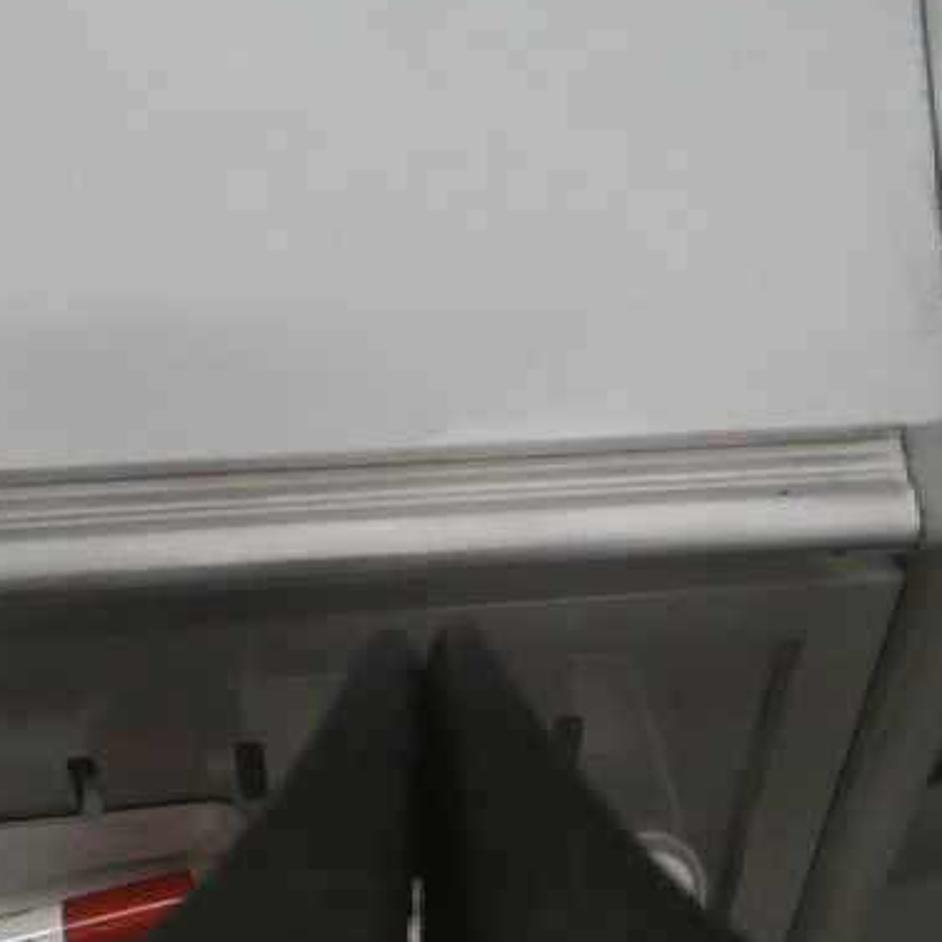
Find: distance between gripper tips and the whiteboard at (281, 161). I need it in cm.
11
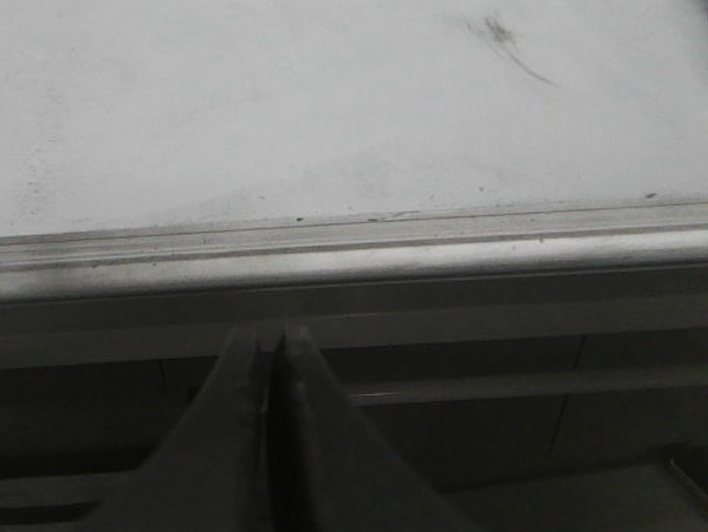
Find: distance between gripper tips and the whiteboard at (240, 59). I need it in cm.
12
